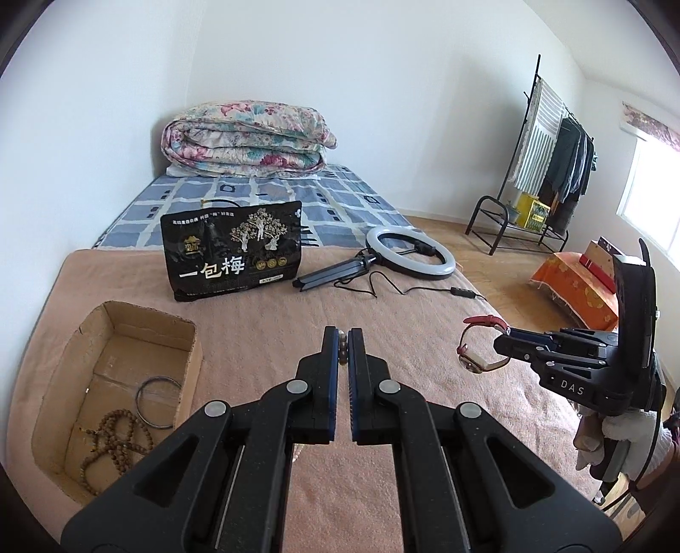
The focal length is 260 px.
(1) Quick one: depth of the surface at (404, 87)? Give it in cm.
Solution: Maybe 138.1 cm.
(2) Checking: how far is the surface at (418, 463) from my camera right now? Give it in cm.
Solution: About 4.4 cm from the camera.
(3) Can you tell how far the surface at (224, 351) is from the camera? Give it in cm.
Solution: Looks like 32.5 cm.
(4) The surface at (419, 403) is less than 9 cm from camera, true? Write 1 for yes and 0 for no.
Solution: 1
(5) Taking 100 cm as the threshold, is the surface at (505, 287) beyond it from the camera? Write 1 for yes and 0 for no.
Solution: 1
